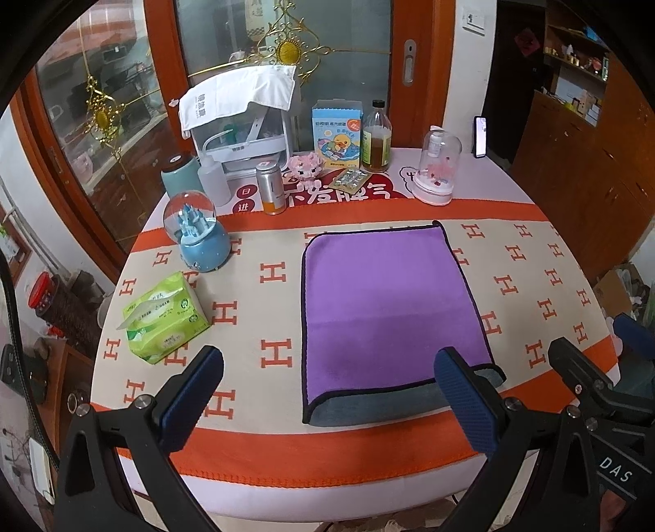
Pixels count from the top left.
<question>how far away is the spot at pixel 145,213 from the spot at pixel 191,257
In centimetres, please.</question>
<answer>About 116.8 centimetres.</answer>
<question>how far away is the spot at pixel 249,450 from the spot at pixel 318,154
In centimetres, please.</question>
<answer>About 67.3 centimetres.</answer>
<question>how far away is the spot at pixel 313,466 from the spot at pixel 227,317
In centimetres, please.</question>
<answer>About 26.6 centimetres.</answer>
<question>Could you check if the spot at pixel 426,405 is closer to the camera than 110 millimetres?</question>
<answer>Nope.</answer>
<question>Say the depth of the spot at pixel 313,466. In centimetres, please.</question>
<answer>About 25.5 centimetres.</answer>
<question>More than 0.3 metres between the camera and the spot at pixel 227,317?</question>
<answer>Yep.</answer>
